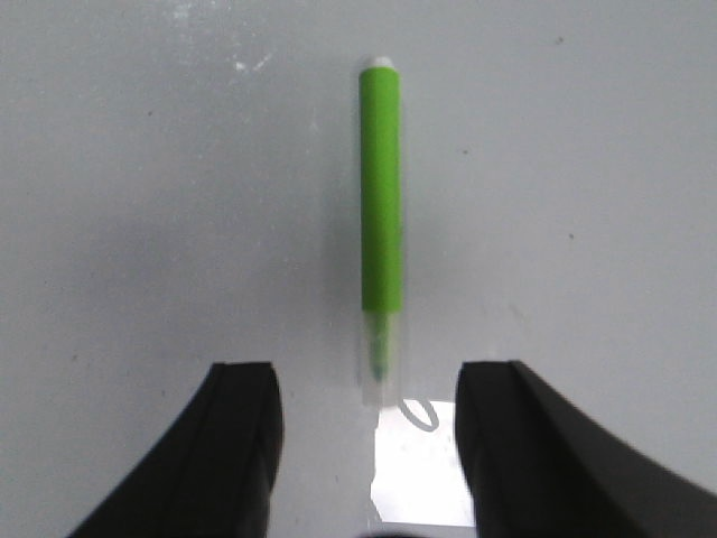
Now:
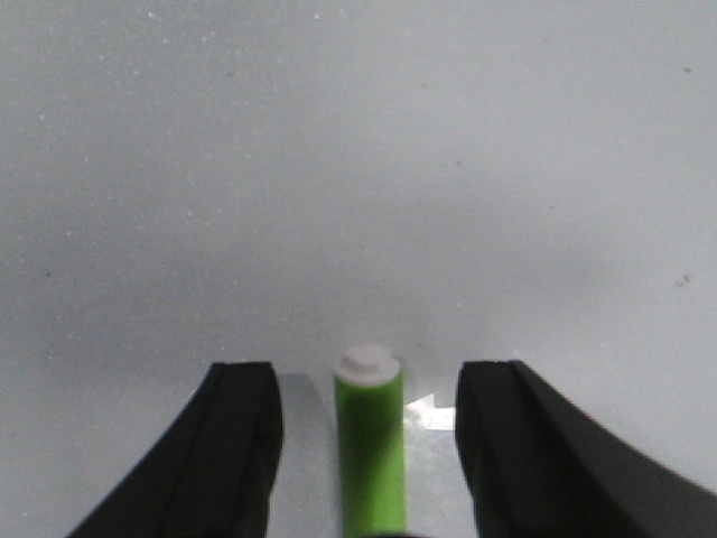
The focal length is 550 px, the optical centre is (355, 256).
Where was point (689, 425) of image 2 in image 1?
[567, 142]
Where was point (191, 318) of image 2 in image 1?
[273, 61]
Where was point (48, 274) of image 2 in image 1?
[196, 30]
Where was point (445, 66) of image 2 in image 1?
out of view
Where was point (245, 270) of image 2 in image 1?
[306, 35]
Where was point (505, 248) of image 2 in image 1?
[453, 29]
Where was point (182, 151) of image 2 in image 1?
out of view
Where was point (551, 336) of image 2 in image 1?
[481, 83]
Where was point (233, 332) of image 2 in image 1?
[296, 70]
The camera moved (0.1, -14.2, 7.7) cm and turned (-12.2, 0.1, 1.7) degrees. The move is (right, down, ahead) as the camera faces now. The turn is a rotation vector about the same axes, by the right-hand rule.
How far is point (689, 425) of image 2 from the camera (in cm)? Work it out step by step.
Same point in image 1: (567, 142)
Lens distortion: small
With the camera's turn undone = (567, 142) rotated by (12.2, -0.1, -1.7) degrees = (576, 5)
Parallax in y = 5 - 425 = -420 px
Pixels from centre = 5 - 256 = -251 px
Depth = (focal length * move down - pixels from centre * move ahead) / parallax = (550 * (-14.2) - (-251) * 7.7) / (-420) = (-7810 - (-1932.7)) / (-420) = -5877.3 / (-420) = 14.0 cm
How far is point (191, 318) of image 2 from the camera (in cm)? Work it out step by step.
Same point in image 1: (273, 61)
Lens distortion: small
With the camera's turn undone = (273, 61) rotated by (12.2, -0.1, -1.7) degrees = (255, -81)
Parallax in y = -81 - 318 = -399 px
Pixels from centre = -81 - 256 = -337 px
Depth = (focal length * move down - pixels from centre * move ahead) / parallax = (550 * (-14.2) - (-337) * 7.7) / (-399) = (-7810 - (-2594.9)) / (-399) = -5215.1 / (-399) = 13.1 cm
